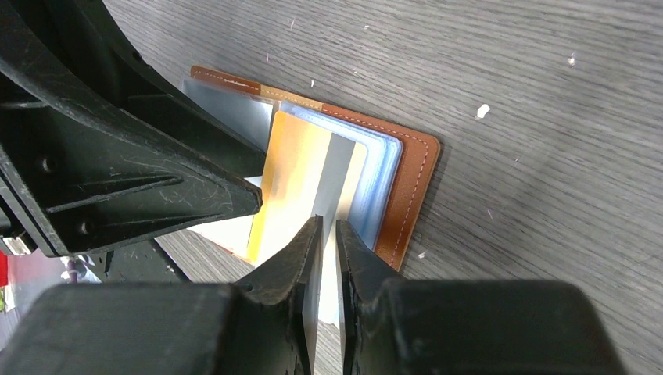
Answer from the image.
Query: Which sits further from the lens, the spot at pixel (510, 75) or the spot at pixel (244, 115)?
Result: the spot at pixel (244, 115)
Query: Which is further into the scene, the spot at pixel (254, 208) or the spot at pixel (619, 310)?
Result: the spot at pixel (254, 208)
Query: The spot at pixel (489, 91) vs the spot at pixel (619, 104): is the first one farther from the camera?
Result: yes
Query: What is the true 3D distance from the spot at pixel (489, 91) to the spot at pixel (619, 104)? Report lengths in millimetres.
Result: approximately 37 millimetres
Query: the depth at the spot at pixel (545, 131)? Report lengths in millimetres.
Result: approximately 111 millimetres
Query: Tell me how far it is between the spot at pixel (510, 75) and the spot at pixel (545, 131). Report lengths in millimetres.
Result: approximately 22 millimetres
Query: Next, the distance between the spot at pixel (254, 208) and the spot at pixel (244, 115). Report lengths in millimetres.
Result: approximately 60 millimetres
